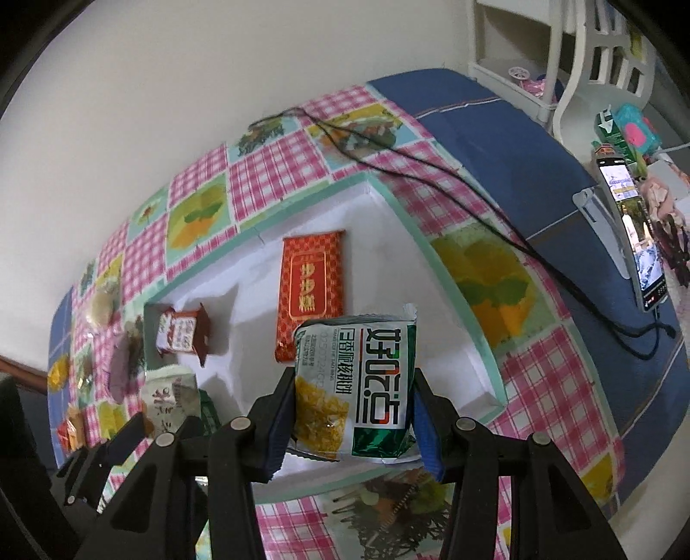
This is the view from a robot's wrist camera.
Is the breadth of the green-and-white snack packet smaller than 10 centimetres? Answer yes or no. Answer: Yes.
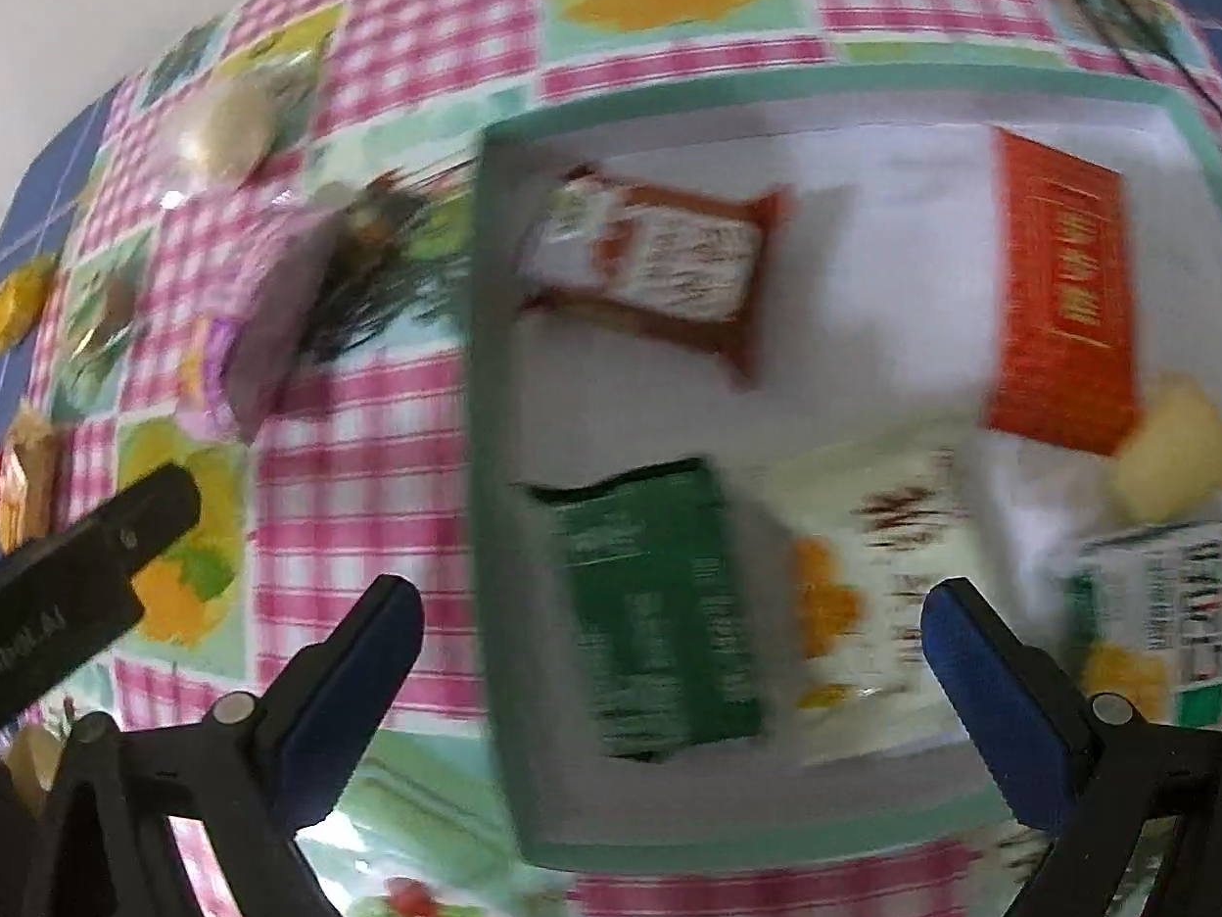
Is the breadth of the green packet at (657, 603) smaller than 2.1 centimetres? Answer yes or no. Answer: No.
